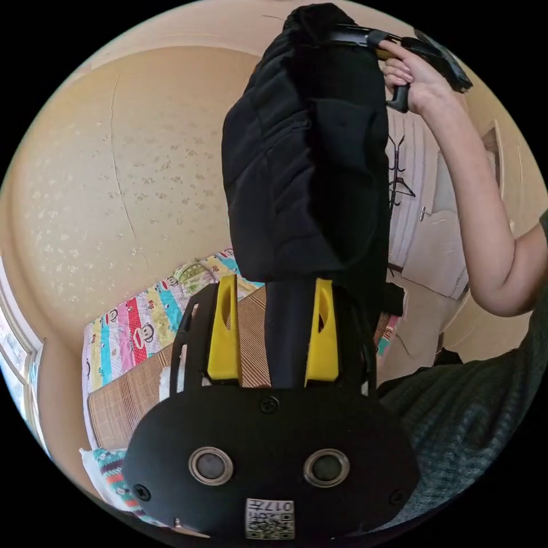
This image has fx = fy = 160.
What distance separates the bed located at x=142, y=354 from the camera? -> 64cm
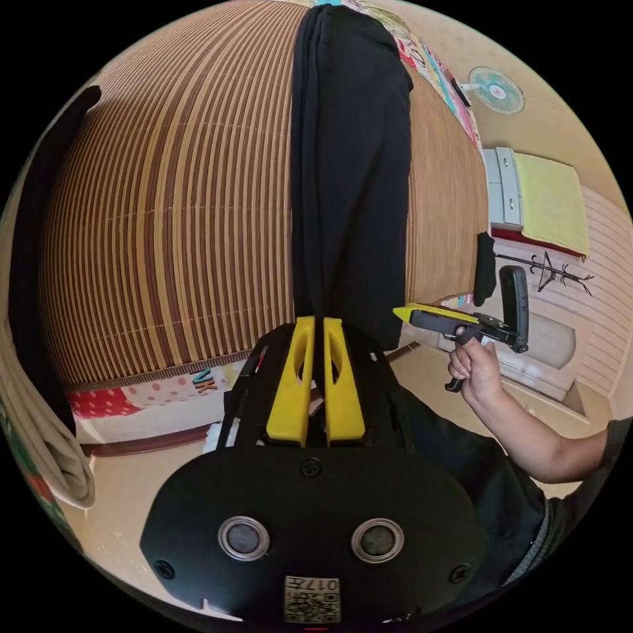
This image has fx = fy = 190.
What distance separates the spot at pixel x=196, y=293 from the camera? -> 17cm
